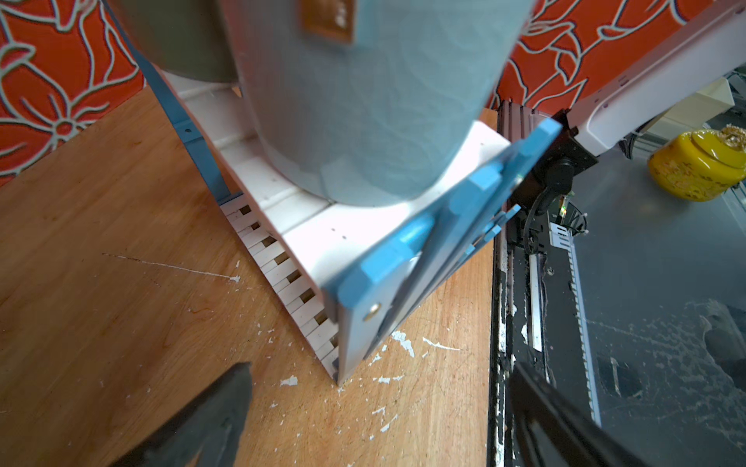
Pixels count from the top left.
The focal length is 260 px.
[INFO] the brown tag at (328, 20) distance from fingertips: 3.8 inches.
